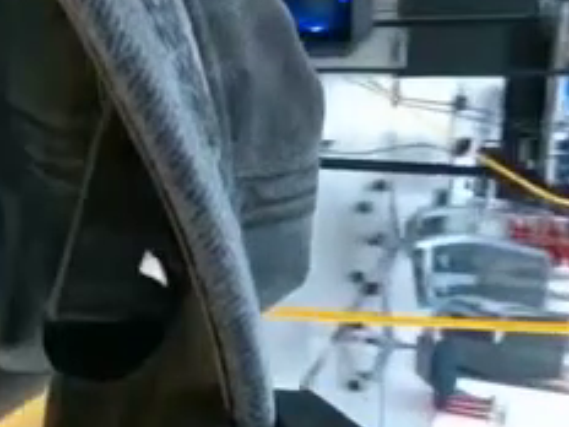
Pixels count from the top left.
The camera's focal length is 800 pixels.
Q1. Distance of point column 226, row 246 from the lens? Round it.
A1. 9 cm.

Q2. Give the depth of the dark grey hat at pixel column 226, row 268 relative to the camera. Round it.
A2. 9 cm.

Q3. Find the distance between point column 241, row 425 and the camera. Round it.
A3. 9 cm.

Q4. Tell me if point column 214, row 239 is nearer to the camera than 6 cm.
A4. Nope.

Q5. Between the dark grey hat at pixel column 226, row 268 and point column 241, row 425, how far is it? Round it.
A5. 2 cm.

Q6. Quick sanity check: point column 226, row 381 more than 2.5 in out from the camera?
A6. Yep.

